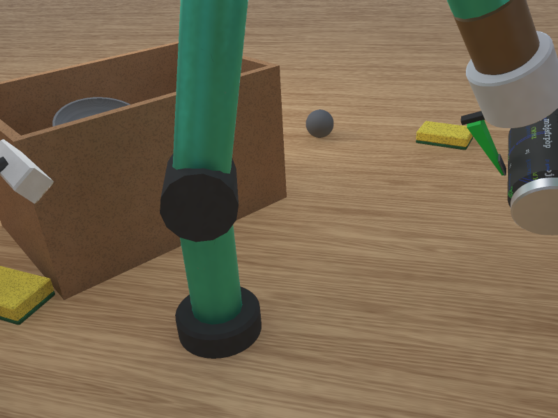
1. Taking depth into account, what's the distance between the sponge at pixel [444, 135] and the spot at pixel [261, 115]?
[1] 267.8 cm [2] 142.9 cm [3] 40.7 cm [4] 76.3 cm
3
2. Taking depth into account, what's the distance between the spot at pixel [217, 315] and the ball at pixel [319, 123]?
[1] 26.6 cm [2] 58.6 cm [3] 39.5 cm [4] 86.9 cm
2
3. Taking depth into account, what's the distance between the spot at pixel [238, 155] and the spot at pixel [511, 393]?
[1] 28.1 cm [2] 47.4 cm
2
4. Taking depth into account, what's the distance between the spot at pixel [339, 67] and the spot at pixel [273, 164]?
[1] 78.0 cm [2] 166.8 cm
1
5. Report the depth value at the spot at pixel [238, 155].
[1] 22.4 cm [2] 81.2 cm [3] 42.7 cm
2
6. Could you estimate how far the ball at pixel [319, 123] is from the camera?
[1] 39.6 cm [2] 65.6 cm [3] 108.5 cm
3
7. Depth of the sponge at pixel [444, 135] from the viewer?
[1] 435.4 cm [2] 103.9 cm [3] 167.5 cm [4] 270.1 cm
2
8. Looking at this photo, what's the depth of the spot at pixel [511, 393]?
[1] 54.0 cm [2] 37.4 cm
1
